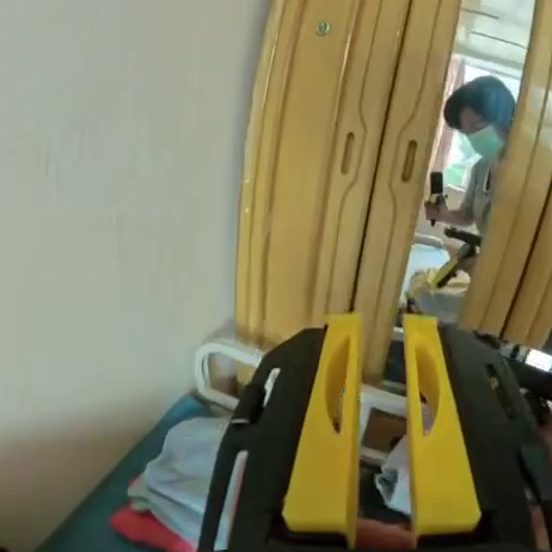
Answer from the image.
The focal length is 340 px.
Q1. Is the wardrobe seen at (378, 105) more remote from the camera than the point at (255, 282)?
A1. No

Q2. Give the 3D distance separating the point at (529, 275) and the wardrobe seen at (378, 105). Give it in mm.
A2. In the real scene, the point at (529, 275) and the wardrobe seen at (378, 105) are separated by 655 millimeters, point to point.

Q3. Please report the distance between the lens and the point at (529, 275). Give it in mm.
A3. The estimated depth of the point at (529, 275) from the camera is 776 millimeters.

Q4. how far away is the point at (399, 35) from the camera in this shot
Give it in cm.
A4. From the viewpoint of this photo, the point at (399, 35) is 76.6 centimeters away.

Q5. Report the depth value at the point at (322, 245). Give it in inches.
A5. From where the picture was taken, the point at (322, 245) is about 43.0 inches away.

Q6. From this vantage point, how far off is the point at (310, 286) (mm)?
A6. The camera sees the point at (310, 286) at a depth of 1154 millimeters.

